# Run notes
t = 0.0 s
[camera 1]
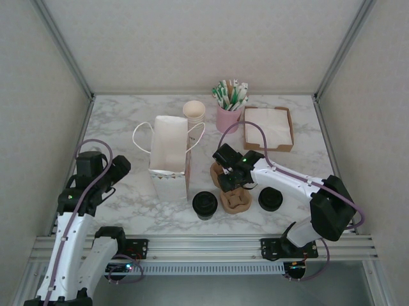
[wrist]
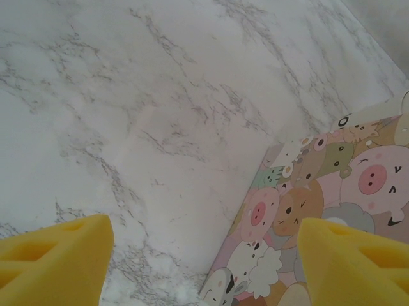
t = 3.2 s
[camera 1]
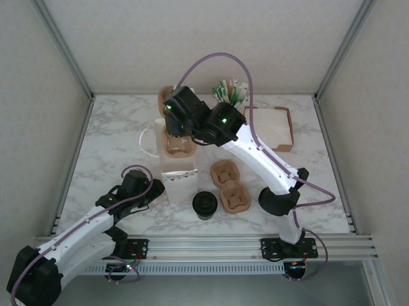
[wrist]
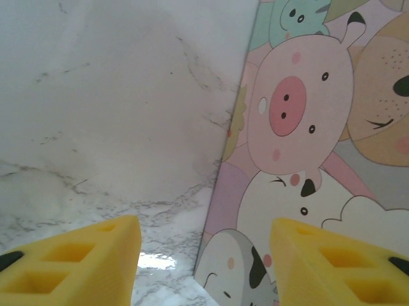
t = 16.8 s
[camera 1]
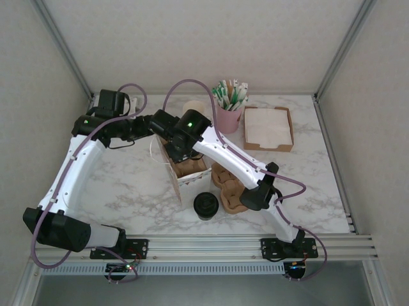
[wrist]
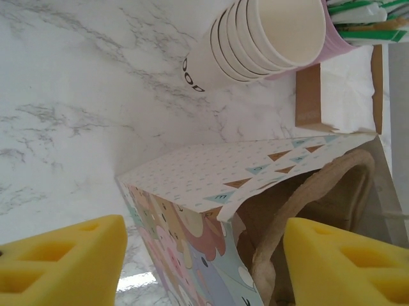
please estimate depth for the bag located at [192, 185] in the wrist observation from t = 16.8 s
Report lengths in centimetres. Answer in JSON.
{"answer_cm": 16.2}

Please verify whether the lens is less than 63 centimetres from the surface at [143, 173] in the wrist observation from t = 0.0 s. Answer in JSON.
{"answer": true}

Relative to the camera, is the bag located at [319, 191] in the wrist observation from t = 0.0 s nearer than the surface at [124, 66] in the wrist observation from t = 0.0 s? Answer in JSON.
{"answer": true}

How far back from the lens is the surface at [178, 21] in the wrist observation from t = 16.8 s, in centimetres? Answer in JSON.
{"answer_cm": 37.6}

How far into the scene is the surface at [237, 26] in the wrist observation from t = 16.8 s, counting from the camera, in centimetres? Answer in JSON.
{"answer_cm": 23.2}

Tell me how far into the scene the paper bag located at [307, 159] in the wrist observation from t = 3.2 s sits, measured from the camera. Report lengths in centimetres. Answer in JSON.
{"answer_cm": 10.4}

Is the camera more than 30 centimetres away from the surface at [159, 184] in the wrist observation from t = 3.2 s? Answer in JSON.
{"answer": false}

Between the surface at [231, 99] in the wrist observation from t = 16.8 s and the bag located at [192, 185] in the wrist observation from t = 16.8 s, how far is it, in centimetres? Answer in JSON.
{"answer_cm": 28.6}

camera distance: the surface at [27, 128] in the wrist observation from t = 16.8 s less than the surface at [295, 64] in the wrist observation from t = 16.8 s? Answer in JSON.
{"answer": false}

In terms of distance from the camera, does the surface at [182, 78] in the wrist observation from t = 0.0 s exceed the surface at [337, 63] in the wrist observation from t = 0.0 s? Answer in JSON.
{"answer": false}

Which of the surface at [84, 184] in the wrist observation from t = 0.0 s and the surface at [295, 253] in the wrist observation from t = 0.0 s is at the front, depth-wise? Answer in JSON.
{"answer": "surface at [295, 253] in the wrist observation from t = 0.0 s"}

